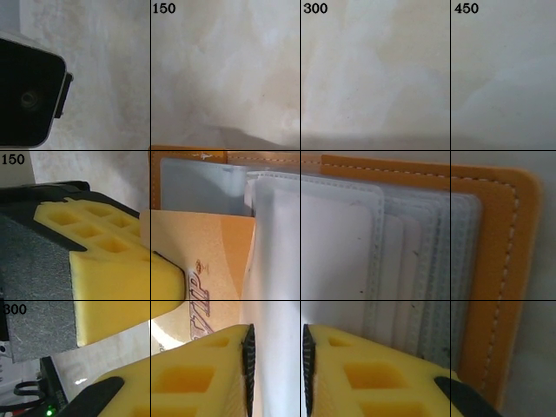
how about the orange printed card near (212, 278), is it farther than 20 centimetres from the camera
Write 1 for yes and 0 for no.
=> 0
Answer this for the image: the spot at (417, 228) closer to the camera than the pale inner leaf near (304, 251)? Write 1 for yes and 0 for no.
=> 1
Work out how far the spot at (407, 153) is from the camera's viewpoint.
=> Approximately 9.1 centimetres
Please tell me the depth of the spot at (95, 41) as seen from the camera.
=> Approximately 24.5 centimetres
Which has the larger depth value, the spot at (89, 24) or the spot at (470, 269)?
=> The spot at (89, 24)
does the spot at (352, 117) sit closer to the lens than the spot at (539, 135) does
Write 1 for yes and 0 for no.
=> 0
